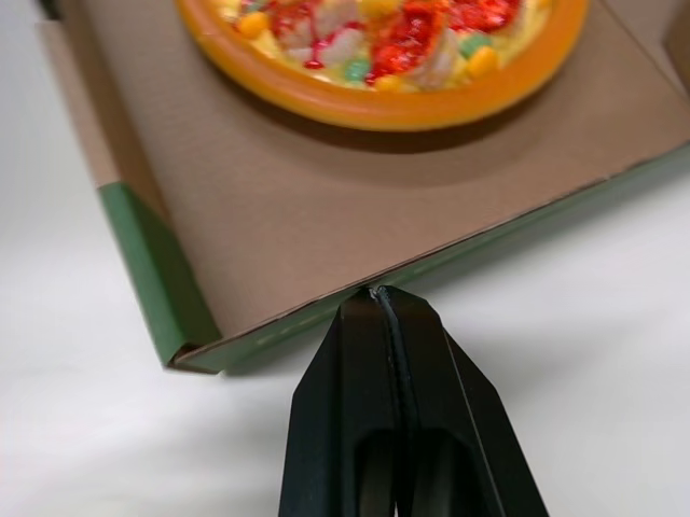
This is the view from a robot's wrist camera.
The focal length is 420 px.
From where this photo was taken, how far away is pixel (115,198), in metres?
Approximately 0.100 m.
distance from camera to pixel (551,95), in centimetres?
The depth is 17.1 cm.
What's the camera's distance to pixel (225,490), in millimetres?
Looks like 121 mm.
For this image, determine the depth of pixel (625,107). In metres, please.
I'd estimate 0.172 m.
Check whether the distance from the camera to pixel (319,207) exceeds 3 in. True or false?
true
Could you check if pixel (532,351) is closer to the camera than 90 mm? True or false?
false
